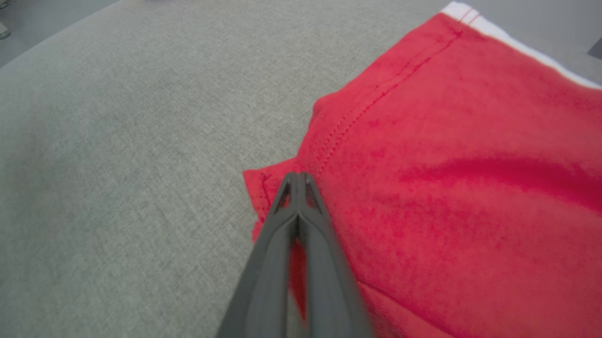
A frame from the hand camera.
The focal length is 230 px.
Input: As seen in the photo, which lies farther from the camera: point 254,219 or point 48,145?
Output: point 48,145
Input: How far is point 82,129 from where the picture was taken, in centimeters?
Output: 16.5 cm
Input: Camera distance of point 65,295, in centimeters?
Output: 10.8 cm
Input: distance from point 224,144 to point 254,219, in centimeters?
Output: 5.2 cm
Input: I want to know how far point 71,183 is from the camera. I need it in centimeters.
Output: 14.1 cm
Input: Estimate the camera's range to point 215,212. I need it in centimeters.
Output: 11.7 cm
